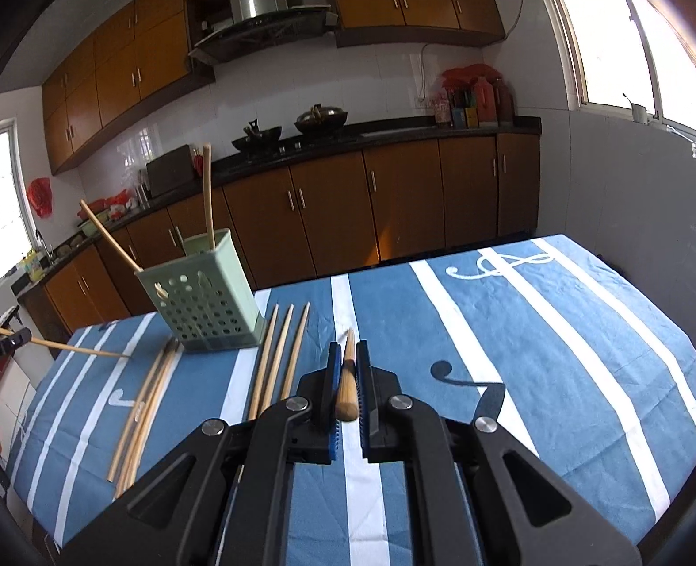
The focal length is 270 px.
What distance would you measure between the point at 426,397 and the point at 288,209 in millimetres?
1303

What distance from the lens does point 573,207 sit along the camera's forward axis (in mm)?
1146

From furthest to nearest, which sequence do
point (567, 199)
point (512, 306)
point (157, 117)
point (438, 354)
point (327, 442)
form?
point (157, 117) > point (567, 199) > point (512, 306) > point (438, 354) > point (327, 442)

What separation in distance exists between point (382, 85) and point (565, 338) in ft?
6.29

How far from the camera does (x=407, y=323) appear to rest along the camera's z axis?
0.33 meters

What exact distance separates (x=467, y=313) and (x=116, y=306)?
2.17 metres

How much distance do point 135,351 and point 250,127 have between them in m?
1.29

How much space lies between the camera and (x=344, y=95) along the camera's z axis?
5.060ft

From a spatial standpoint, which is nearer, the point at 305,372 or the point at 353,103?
the point at 305,372

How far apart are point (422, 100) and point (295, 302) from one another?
1882 mm

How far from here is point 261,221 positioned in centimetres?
139.2

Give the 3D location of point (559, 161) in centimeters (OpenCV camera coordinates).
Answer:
(125.2, -71.5, 113.3)

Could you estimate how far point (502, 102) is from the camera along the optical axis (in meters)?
1.28

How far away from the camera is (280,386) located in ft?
0.90

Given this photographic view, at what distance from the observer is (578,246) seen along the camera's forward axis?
0.39 m

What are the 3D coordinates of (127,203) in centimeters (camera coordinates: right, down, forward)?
(-178.4, -63.8, 159.7)

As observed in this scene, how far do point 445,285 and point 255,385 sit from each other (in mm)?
285

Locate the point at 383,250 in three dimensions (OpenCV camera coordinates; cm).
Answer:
(20.3, -18.6, 156.4)

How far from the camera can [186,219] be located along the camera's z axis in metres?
1.32

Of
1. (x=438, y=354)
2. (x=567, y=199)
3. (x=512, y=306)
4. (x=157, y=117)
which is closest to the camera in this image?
(x=438, y=354)

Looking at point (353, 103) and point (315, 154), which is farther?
point (353, 103)

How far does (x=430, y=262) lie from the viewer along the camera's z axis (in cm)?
43.5

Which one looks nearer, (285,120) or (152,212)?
(152,212)
